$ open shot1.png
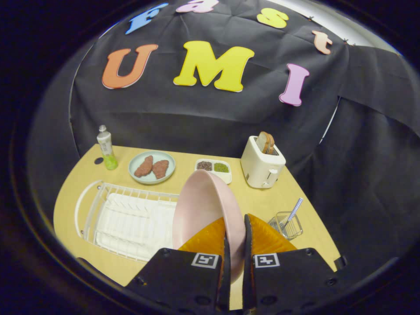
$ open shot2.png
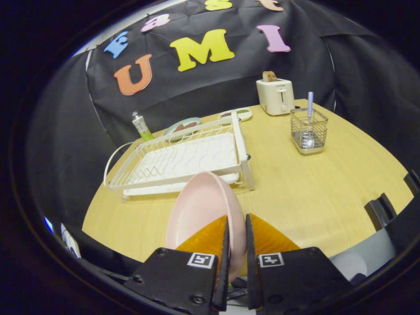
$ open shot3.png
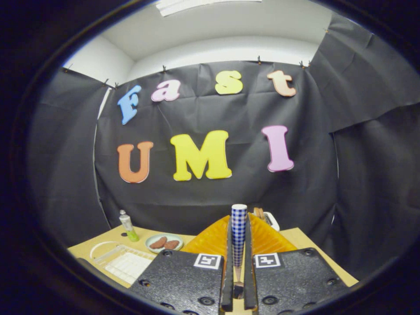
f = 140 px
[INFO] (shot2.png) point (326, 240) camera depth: 11.7 centimetres.
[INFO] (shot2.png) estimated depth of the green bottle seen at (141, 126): 66.0 centimetres.
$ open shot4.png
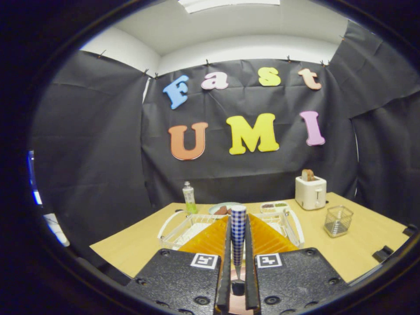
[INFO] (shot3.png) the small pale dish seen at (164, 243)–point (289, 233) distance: 68.5 centimetres.
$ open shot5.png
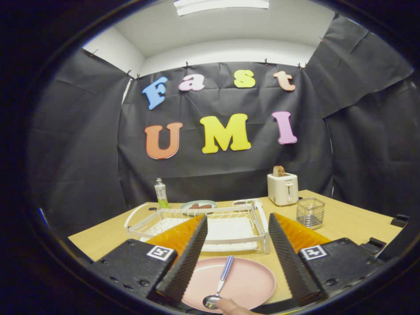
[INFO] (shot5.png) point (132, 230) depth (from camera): 30.9 centimetres.
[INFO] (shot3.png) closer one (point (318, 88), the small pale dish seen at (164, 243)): The small pale dish seen at (164, 243).
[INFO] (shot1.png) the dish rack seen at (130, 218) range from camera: 34.8 centimetres.
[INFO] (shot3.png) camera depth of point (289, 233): 57.2 centimetres.
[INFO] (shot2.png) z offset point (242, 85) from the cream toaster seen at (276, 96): 27.0 centimetres.
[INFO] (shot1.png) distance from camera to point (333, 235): 51.0 centimetres.
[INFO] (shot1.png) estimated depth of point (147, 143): 77.8 centimetres.
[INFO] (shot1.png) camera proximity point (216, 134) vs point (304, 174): Point (216, 134).
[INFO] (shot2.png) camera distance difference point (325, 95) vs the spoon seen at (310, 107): 39.0 centimetres.
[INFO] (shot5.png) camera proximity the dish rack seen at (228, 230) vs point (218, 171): The dish rack seen at (228, 230).
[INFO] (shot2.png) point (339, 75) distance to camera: 46.0 centimetres.
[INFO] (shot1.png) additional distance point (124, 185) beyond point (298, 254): 43.5 centimetres.
